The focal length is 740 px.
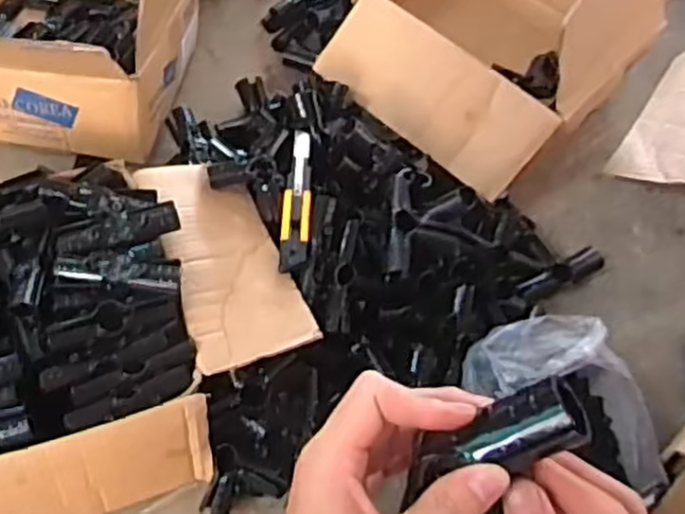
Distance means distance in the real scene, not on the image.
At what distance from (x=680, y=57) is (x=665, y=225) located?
31.9 cm

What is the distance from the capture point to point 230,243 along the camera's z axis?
2.768ft

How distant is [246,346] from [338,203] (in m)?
0.219

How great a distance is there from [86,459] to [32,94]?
46.1cm

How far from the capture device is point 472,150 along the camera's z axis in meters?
1.014

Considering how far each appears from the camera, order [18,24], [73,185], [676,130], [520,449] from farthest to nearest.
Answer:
[676,130]
[18,24]
[73,185]
[520,449]

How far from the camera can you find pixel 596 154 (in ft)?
3.852

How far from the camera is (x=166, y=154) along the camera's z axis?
3.264 ft

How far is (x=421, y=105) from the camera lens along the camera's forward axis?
1019 mm

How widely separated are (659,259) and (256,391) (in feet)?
1.992

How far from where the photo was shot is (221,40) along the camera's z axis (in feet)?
3.783

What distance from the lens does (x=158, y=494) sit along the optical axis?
0.796 meters

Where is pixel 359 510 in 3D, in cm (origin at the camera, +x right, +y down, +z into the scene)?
(0.5, 11.0, 32.6)

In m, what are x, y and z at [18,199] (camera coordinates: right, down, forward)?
(-0.356, -0.064, 0.765)

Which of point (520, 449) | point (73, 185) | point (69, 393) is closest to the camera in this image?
point (520, 449)

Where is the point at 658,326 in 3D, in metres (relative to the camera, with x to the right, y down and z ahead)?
(0.396, 0.090, 1.047)

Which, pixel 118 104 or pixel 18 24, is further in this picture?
pixel 18 24

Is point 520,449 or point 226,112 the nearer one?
point 520,449

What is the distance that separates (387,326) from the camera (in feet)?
2.822

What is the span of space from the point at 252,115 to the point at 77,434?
490 mm

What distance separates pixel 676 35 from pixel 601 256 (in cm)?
49.5

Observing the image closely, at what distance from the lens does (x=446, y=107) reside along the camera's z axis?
1.015 metres

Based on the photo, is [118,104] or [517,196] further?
[517,196]
